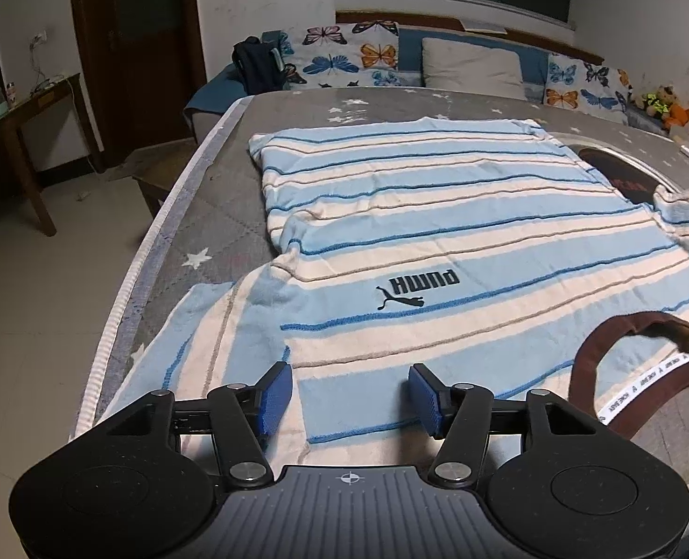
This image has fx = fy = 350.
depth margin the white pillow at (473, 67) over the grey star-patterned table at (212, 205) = 1257 mm
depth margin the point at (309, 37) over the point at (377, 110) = 990 mm
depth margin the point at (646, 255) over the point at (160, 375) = 74 mm
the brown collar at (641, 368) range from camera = 157 mm
